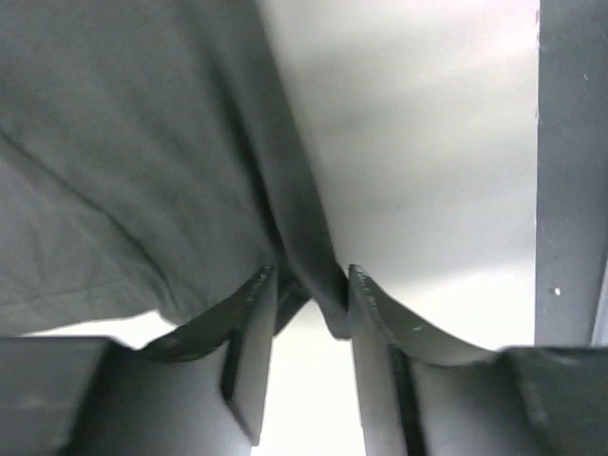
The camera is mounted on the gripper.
the black cloth @ (157,180) L-R distance from jaws ... Left by 6.4 cm.
the black cloth @ (157,180) offset from the jaw tips along pointing direction ... 3.1 cm.
